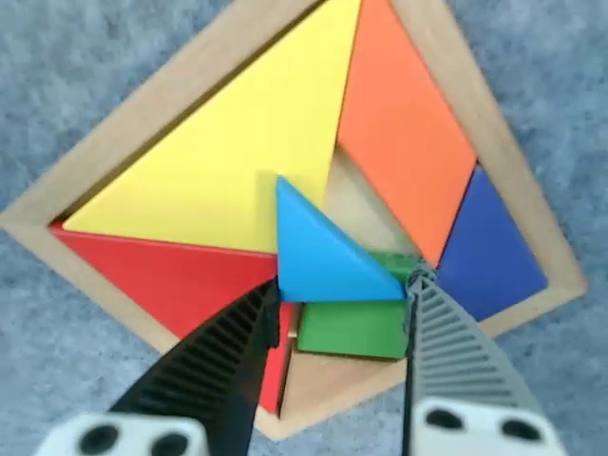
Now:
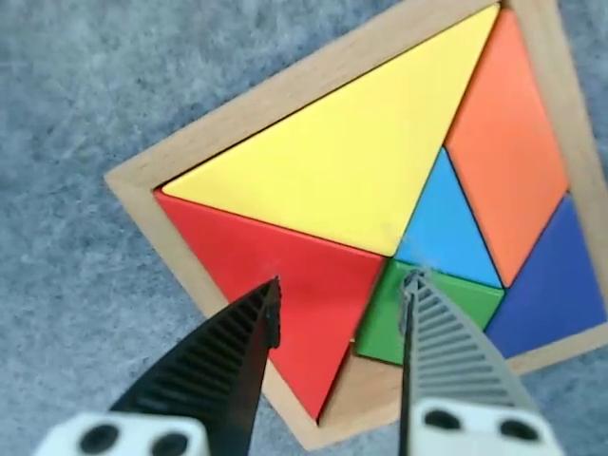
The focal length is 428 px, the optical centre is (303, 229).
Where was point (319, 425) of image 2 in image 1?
[280, 418]
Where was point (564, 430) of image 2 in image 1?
[532, 389]
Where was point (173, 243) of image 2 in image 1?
[85, 274]
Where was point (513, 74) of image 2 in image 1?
[390, 48]
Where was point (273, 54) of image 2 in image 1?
[135, 64]
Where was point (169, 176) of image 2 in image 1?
[59, 209]
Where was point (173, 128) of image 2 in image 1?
[56, 158]
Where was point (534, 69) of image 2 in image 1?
[413, 39]
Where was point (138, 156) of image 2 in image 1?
[22, 195]
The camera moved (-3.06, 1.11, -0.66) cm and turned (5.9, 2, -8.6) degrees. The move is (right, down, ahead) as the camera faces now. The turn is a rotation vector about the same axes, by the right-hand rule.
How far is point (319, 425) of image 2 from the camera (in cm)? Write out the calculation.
In image 1: (280, 418)
Lens distortion: small
With the camera's turn undone = (280, 418) rotated by (-5.9, -2, 8.6) degrees = (230, 467)
Shift in x = 230 - 319 = -89 px
Pixels from centre = 230 - 303 = -73 px
Depth = (focal length * move right - pixels from centre * move ahead) / shift = (428 * (-3.06) - (-73) * (-0.66)) / (-89) = (-1309.68 - 48.18) / (-89) = -1357.86 / (-89) = 15.3 cm
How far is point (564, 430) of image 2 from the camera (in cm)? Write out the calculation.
In image 1: (532, 389)
Lens distortion: small
With the camera's turn undone = (532, 389) rotated by (-5.9, -2, 8.6) degrees = (493, 471)
Shift in x = 493 - 564 = -71 px
Pixels from centre = 493 - 303 = 190 px
Depth = (focal length * move right - pixels from centre * move ahead) / shift = (428 * (-3.06) - 190 * (-0.66)) / (-71) = (-1309.68 - (-125.4)) / (-71) = -1184.28 / (-71) = 16.7 cm
